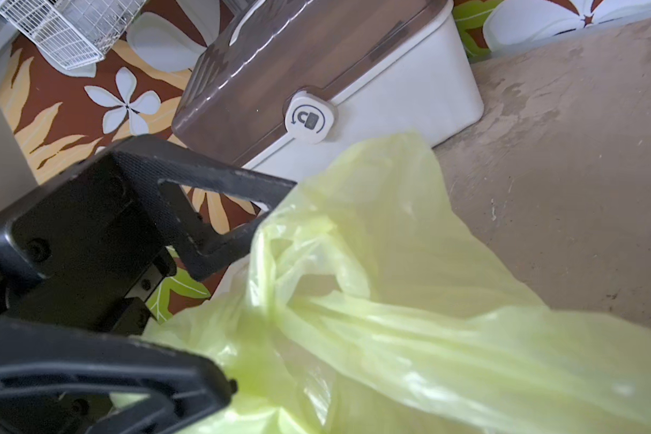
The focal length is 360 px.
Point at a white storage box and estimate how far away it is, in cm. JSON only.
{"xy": [339, 64], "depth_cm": 35.9}
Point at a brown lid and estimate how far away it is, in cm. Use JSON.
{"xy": [336, 13], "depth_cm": 32.8}
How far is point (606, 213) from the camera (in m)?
0.289
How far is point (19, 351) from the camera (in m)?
0.079
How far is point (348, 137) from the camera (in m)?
0.422
